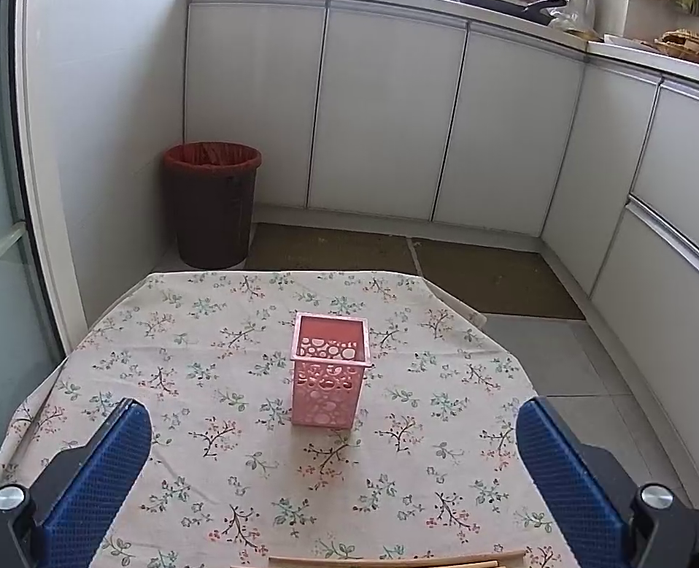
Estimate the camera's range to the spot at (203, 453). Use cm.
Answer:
~42 cm
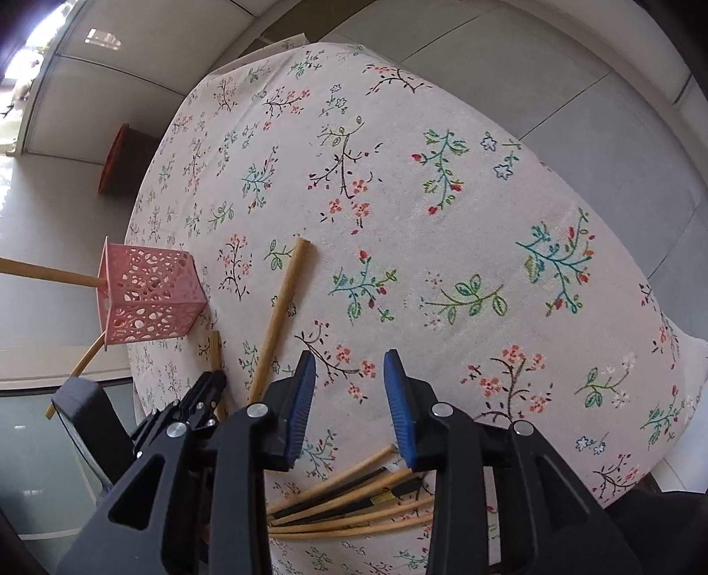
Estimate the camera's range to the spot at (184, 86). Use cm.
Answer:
~66 cm
